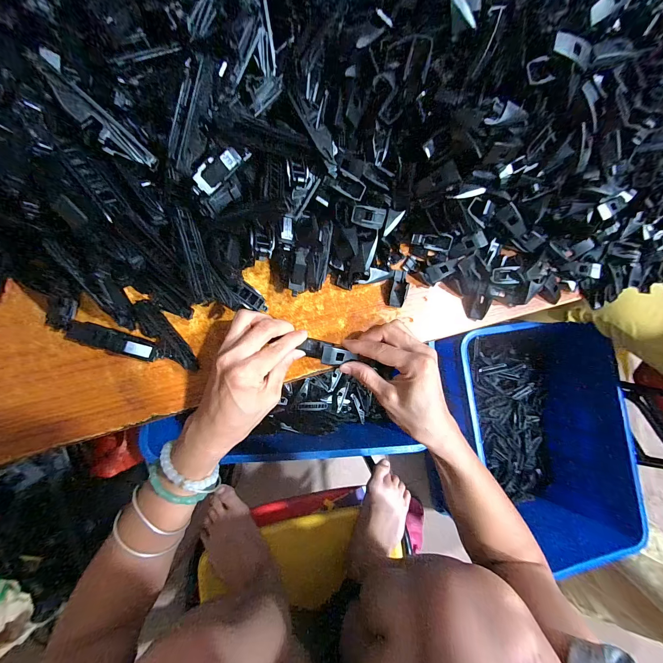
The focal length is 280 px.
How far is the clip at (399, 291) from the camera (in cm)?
30.8
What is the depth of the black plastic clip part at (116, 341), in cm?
25.7
